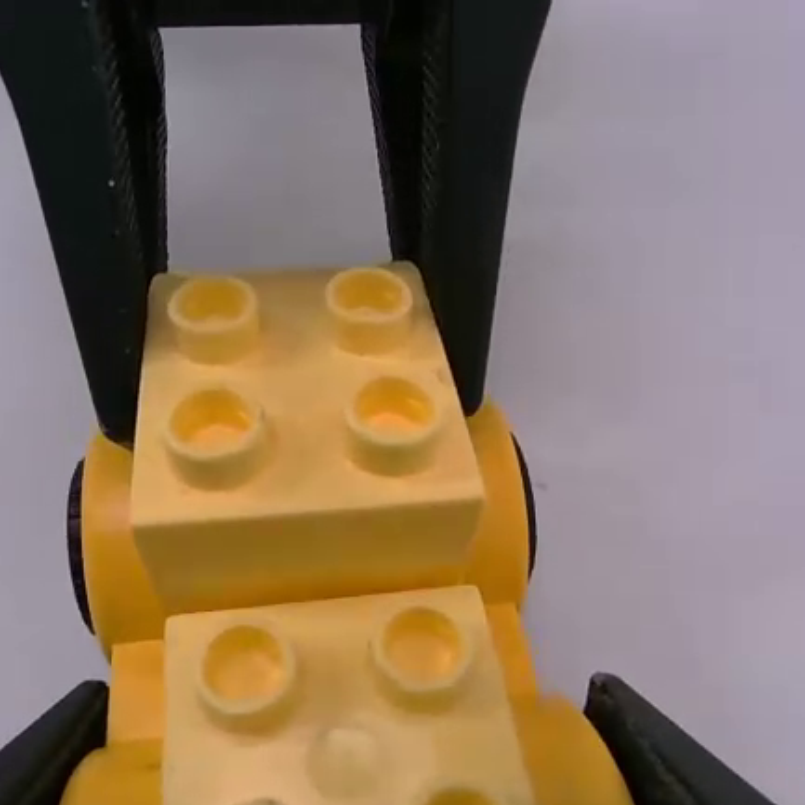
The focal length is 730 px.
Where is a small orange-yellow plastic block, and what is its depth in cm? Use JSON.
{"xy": [344, 752], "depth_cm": 6.2}
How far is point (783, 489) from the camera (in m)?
0.132
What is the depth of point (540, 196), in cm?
18.6
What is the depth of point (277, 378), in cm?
7.6
